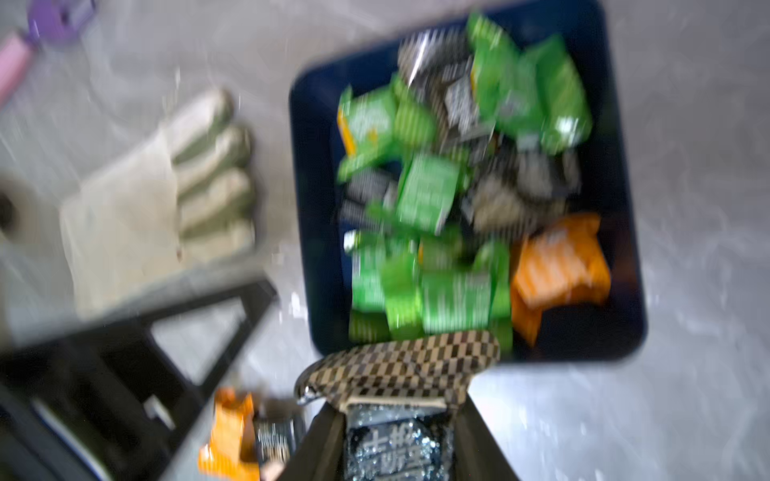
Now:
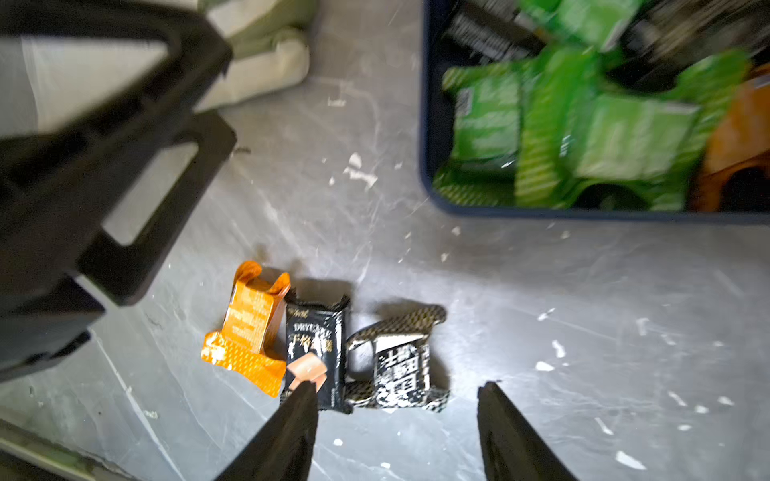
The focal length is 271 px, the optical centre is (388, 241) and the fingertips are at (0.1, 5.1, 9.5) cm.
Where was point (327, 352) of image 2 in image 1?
[285, 457]
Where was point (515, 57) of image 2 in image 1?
[385, 230]
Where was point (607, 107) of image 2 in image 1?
[429, 281]
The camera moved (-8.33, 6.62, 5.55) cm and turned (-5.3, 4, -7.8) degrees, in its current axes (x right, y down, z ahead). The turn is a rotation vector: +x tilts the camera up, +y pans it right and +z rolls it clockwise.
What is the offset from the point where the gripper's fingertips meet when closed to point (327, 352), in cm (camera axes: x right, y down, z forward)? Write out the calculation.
Same point in image 1: (285, 457)
Lens distortion: small
Corrected for the turn = (285, 457) rotated by (5.3, -4, 7.8) degrees = (244, 409)
Shift in x = 244 - 327 = -83 px
Pixels from centre = 244 - 388 = -144 px
Depth = (focal length * move right - pixels from centre * move ahead) / shift = (271 * (-8.33) - (-144) * 5.55) / (-83) = (-2257.43 - (-799.2)) / (-83) = -1458.23 / (-83) = 17.6 cm
Right of the camera ≈ -4.0 cm
Down from the camera ≈ 6.7 cm
From the fingertips = (right, down, depth) - fingertips = (-4.0, 6.7, 17.6) - (0.1, 5.1, 9.5) = (-4.1, 1.6, 8.1) cm
Between the fingers? no
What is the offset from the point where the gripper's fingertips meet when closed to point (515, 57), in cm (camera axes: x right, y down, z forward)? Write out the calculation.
Same point in image 1: (385, 230)
Lens distortion: small
Corrected for the turn = (385, 230) rotated by (5.3, -4, 7.8) degrees = (369, 203)
Shift in x = 369 - 515 = -146 px
Pixels from centre = 369 - 388 = -19 px
Depth = (focal length * move right - pixels from centre * move ahead) / shift = (271 * (-8.33) - (-19) * 5.55) / (-146) = (-2257.43 - (-105.45)) / (-146) = -2151.98 / (-146) = 14.7 cm
Right of the camera ≈ 6.9 cm
Down from the camera ≈ -9.3 cm
From the fingertips = (right, down, depth) - fingertips = (6.9, -9.3, 14.7) - (0.1, 5.1, 9.5) = (6.8, -14.4, 5.2) cm
Between the fingers? no
